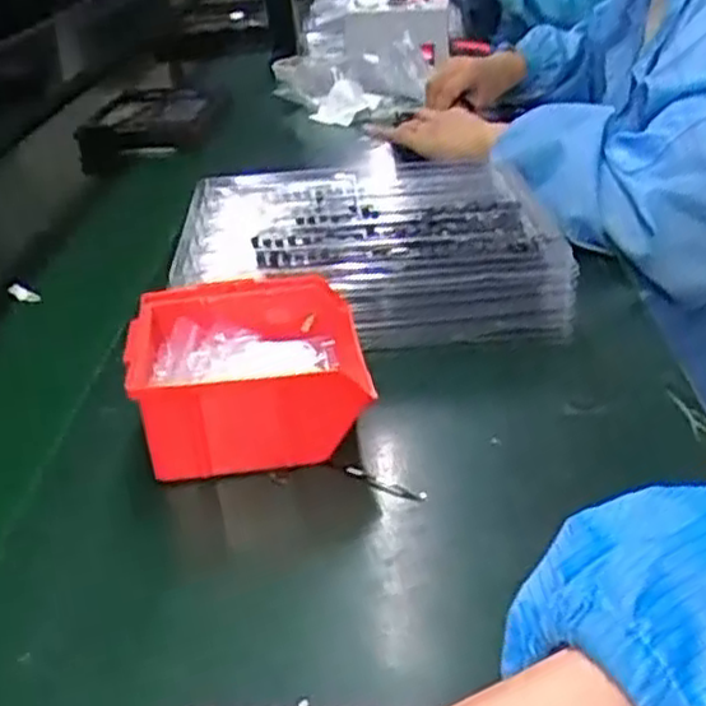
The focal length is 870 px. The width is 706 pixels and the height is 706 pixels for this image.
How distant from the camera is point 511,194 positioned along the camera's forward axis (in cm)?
69.8

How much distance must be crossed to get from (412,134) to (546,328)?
34.6 centimetres

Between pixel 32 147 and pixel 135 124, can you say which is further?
pixel 32 147

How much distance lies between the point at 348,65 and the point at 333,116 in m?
0.116

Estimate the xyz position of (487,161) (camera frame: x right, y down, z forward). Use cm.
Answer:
(11.9, -16.9, 77.1)

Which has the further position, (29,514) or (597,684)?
(29,514)

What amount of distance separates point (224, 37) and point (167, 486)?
4.029ft

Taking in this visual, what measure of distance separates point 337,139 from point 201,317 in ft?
2.029

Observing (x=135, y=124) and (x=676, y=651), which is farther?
(x=135, y=124)

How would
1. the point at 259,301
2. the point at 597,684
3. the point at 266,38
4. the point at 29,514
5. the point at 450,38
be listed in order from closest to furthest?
the point at 597,684 < the point at 29,514 < the point at 259,301 < the point at 450,38 < the point at 266,38

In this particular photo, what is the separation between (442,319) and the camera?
590 mm

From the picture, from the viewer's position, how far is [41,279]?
1036 millimetres

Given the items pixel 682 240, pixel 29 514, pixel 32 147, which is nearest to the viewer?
pixel 29 514

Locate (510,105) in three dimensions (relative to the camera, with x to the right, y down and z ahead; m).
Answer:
(0.182, -0.287, 1.011)

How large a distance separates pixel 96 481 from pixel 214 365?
0.096 meters

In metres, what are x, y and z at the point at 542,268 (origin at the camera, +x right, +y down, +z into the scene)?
(0.129, -0.058, 0.592)

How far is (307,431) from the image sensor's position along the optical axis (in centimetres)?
48.5

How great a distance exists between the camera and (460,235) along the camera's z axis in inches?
25.08

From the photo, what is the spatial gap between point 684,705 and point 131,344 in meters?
0.385

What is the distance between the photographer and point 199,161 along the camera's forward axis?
1115 mm

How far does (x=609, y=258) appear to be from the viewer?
703 millimetres

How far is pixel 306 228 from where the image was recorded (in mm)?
665

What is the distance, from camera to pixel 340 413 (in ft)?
1.582
